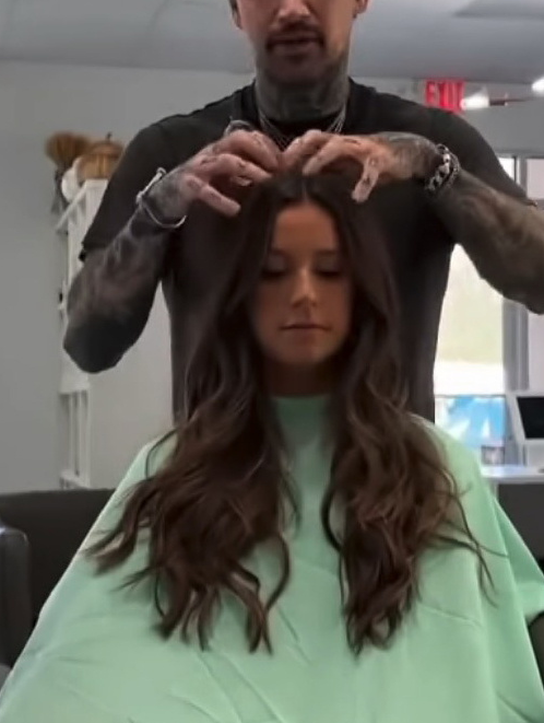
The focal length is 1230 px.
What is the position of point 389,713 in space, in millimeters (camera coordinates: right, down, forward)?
(108, 323, 1131)

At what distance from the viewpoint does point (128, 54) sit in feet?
16.6

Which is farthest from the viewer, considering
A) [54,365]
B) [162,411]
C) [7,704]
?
[54,365]

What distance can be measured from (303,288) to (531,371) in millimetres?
4575

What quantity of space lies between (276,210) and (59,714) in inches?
21.3

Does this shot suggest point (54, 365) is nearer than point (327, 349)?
No

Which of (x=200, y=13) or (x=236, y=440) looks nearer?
(x=236, y=440)

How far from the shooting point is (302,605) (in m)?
1.22

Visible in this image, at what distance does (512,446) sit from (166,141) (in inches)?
156

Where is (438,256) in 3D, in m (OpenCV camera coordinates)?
(0.20, -0.13, 1.46)

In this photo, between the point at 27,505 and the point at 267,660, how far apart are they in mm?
1205

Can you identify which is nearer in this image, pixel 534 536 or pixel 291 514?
pixel 291 514

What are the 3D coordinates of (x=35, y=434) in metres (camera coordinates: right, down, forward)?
(-0.99, 0.31, 5.19)

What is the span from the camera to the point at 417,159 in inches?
51.5

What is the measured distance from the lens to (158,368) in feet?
14.0

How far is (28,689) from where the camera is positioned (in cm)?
116

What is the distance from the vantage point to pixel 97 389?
4.23 m

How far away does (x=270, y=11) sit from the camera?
52.8 inches

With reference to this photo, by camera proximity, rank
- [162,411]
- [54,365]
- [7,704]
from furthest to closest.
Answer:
[54,365], [162,411], [7,704]

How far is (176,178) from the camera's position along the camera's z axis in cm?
129

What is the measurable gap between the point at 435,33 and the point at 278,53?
3596 mm

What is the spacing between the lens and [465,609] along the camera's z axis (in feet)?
3.93

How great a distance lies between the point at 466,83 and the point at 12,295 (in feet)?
7.30
